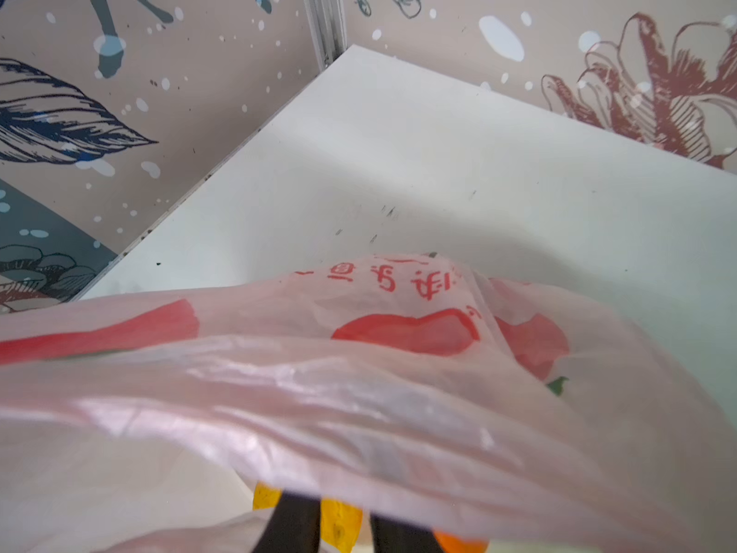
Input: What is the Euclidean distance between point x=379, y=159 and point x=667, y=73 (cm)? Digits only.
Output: 28.5
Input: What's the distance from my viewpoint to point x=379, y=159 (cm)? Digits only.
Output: 38.3
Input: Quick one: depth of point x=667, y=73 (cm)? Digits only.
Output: 31.7
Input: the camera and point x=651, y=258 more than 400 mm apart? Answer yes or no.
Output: no
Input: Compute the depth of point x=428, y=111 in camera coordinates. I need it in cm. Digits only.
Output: 40.8
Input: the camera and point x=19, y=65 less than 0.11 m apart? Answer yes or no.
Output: no
